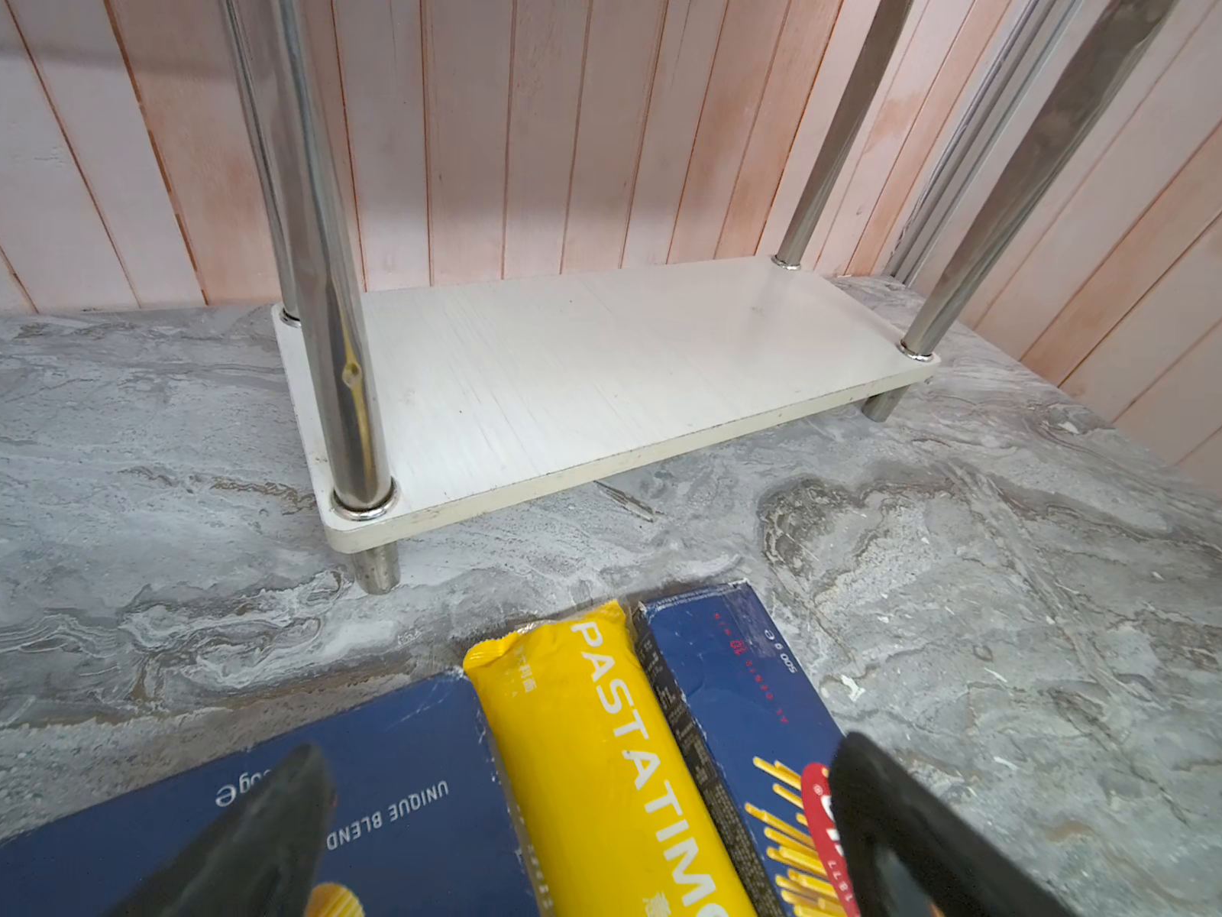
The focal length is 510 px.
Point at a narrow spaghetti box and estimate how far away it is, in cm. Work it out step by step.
Position in the image: (758, 737)
Edge pixels: (697, 785), (833, 721)
Size in the image = √((833 - 697)² + (785 - 721)²) = 150 px
Physical size ≈ 6.8 cm
Depth = focal length × physical size / size in the image = 510 × 6.8 / 150 = 23.1 cm
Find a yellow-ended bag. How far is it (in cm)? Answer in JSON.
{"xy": [621, 832], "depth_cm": 20.2}
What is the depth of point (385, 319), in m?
0.348
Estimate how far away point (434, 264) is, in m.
0.530
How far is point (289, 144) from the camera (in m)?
0.141
